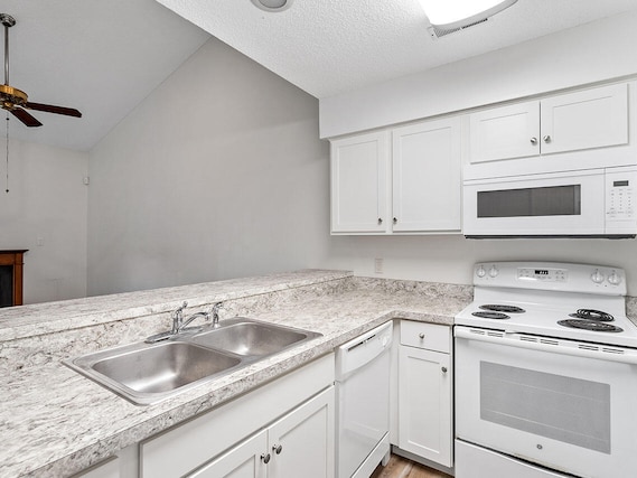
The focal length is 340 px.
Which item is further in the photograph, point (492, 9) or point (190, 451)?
point (492, 9)

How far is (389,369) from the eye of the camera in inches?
78.7

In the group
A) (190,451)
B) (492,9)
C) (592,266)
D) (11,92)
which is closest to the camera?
(190,451)

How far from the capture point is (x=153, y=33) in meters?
3.85

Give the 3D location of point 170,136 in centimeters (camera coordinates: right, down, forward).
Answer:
(-199, -138, 444)

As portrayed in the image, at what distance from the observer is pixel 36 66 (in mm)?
3673

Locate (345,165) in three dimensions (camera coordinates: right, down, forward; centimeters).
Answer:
(20, -55, 252)

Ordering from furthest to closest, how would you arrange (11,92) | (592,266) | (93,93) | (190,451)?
(93,93), (11,92), (592,266), (190,451)

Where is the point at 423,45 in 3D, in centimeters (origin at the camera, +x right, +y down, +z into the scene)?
(58, -108, 190)

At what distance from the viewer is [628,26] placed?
1.67 metres

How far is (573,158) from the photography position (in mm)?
1757

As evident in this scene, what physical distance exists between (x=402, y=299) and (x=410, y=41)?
1.58m

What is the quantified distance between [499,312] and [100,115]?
5.67 metres

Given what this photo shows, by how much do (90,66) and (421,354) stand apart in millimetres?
4764

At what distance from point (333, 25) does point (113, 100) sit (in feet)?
14.2

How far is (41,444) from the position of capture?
0.65 metres

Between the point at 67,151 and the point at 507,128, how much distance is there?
6.37 meters

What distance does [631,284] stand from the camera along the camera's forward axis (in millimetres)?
1902

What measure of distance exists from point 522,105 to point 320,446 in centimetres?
201

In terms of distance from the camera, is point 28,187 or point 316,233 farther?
point 28,187

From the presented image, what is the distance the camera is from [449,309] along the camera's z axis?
2046 mm

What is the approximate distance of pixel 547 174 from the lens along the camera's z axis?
181cm

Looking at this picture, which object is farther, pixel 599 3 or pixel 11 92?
pixel 11 92
